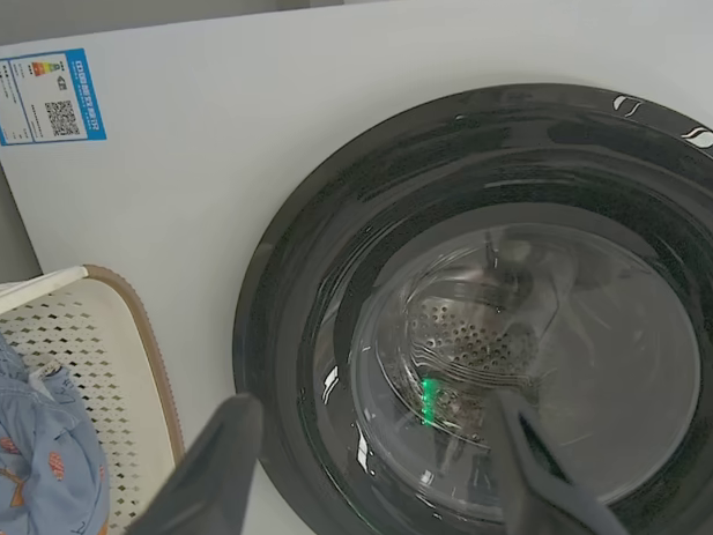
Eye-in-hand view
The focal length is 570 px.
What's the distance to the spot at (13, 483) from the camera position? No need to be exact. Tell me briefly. It's about 43 cm away.
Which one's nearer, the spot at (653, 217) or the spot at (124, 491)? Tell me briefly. I'd say the spot at (653, 217).
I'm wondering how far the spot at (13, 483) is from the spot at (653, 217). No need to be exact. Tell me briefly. Just about 50 cm.
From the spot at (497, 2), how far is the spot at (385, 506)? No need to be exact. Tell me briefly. Best guess: 43 cm.
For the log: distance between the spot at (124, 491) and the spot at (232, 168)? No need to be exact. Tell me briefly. About 33 cm, straight-line.
